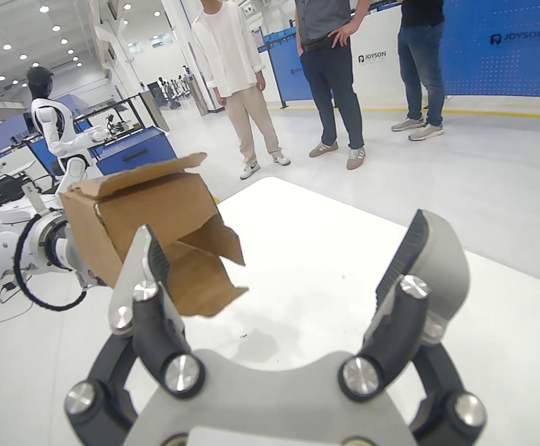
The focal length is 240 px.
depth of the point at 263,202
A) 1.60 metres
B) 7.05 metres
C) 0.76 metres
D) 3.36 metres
C
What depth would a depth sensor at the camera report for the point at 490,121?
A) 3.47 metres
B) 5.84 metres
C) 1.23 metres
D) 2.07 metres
D
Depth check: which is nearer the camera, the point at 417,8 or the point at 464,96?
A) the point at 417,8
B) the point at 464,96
A
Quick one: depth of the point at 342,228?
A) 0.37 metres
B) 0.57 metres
B
